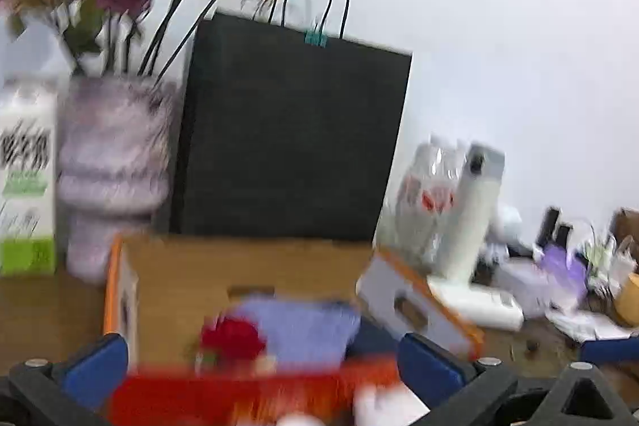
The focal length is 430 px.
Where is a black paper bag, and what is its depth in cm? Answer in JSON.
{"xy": [291, 142], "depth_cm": 49.3}
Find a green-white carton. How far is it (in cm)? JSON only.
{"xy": [26, 176], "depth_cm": 42.6}
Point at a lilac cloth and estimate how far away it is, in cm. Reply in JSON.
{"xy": [302, 327], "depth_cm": 42.2}
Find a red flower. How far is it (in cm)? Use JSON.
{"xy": [231, 338], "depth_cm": 35.1}
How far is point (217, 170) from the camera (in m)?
0.477
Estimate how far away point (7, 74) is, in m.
0.461
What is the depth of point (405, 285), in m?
0.483
